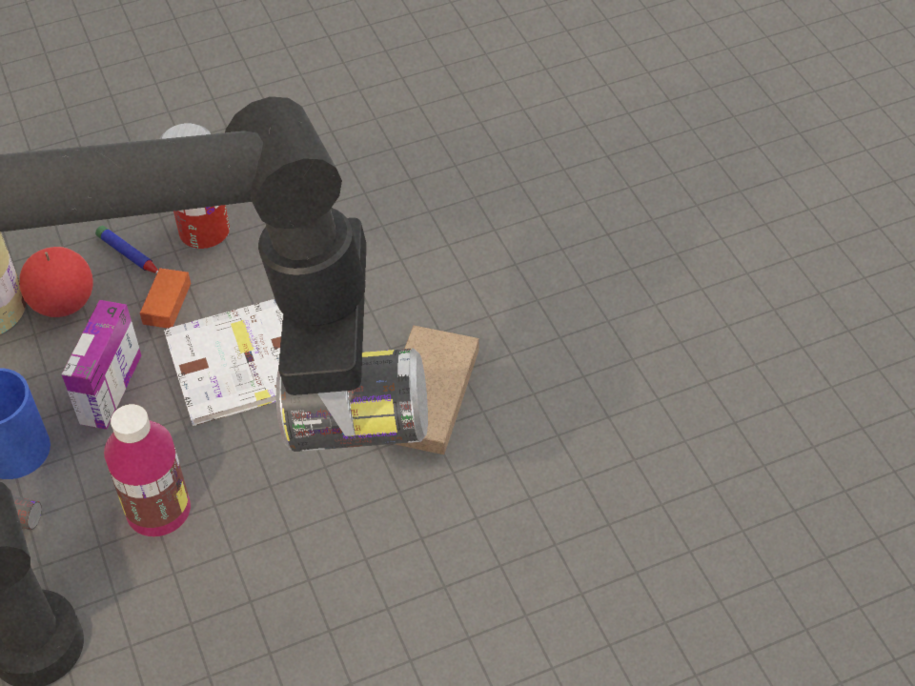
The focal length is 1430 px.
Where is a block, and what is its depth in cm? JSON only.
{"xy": [165, 298], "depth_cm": 142.3}
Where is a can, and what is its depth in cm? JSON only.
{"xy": [373, 407], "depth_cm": 109.6}
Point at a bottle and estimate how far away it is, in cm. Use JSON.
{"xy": [146, 473], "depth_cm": 119.9}
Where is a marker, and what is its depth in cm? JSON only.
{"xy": [126, 249], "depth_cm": 147.5}
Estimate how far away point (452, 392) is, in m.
1.345
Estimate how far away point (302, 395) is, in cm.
110.1
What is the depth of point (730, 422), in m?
1.343
